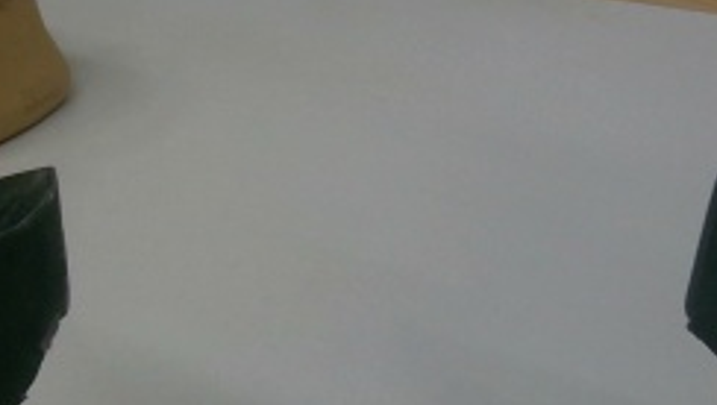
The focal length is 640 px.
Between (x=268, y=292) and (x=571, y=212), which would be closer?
(x=268, y=292)

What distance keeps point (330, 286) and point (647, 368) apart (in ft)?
0.31

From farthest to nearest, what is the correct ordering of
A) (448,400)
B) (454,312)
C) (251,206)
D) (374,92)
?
(374,92)
(251,206)
(454,312)
(448,400)

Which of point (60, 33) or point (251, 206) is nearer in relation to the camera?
point (251, 206)

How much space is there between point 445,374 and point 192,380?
0.07 meters

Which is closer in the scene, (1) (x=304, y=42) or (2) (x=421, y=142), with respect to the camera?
(2) (x=421, y=142)

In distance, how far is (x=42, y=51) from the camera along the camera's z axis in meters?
0.26

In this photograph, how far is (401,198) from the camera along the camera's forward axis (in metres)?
0.24

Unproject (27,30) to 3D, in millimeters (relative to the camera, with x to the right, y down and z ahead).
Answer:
(-138, -71, 251)

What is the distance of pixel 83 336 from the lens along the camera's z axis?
0.19 metres

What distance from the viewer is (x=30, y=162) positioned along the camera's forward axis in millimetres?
250

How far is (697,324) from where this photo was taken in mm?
91

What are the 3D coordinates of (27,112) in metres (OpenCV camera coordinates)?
(-0.142, -0.038, 0.261)

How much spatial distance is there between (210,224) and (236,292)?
1.33 inches

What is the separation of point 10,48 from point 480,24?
9.31 inches

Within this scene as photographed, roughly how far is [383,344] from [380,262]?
0.108ft

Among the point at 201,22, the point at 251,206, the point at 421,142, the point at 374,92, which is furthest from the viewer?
the point at 201,22

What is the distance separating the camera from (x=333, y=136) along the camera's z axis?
270mm

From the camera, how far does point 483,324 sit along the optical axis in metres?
0.20

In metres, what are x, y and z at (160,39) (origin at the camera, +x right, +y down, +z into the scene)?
(-0.108, -0.089, 0.334)

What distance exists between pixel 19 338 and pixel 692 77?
32.1 cm

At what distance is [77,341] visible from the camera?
18.8 centimetres

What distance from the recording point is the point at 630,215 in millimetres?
238
